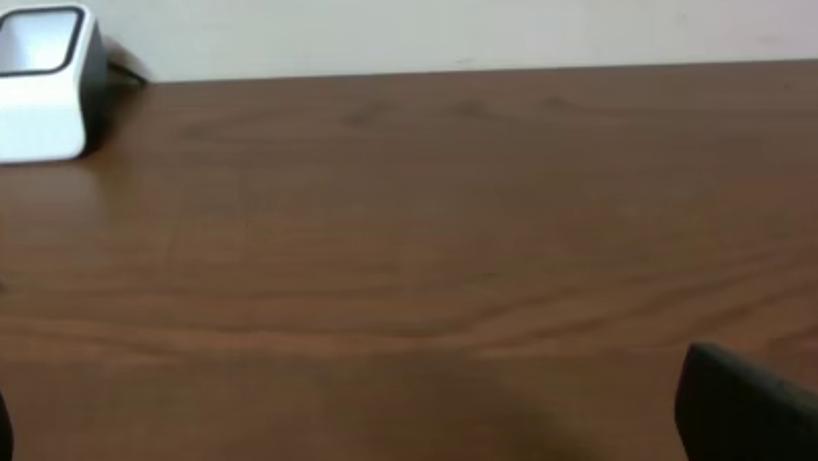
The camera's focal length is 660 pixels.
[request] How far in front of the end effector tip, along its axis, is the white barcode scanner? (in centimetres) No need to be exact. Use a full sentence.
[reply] Moving straight along its axis, the tool tip reaches the level of the white barcode scanner after 38 centimeters.
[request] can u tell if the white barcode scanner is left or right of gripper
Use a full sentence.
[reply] Relative to the end effector, the white barcode scanner falls on the left.
